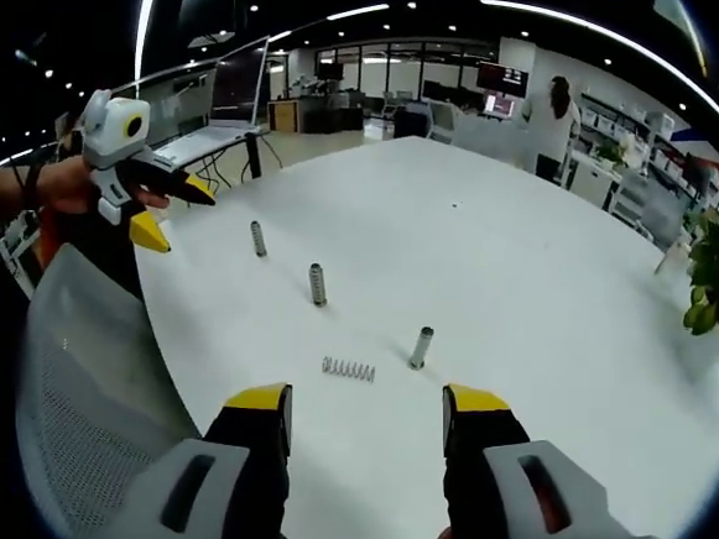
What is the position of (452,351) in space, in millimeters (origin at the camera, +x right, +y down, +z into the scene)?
(102, 90, 265)

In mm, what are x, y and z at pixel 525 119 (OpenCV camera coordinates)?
(1523, -1402, 1767)

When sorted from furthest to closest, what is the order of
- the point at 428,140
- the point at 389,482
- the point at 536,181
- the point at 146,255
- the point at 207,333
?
the point at 428,140 → the point at 536,181 → the point at 146,255 → the point at 207,333 → the point at 389,482

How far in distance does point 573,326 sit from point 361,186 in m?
0.53

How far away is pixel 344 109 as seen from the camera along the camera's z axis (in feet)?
14.99

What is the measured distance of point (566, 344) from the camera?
259 mm

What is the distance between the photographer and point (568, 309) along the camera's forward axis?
11.99 inches

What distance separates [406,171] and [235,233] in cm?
49.2

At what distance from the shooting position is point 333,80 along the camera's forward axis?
14.318 feet

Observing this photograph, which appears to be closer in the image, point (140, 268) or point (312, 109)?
point (140, 268)

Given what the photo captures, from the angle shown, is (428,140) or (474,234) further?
(428,140)

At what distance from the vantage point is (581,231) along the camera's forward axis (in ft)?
1.65

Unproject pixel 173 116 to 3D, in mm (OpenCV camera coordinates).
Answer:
(-3931, -3264, 3794)

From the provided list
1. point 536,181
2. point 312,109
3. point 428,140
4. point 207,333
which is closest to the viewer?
point 207,333

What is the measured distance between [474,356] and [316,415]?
0.18m

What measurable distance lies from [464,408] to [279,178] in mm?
702

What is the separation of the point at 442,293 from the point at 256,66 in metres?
0.63

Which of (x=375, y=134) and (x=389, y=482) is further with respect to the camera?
(x=375, y=134)

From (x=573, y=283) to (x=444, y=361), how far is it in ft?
1.02

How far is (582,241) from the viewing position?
18.15 inches

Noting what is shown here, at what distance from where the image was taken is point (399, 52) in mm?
4291

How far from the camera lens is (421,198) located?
0.56 meters

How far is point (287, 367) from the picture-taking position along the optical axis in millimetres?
250
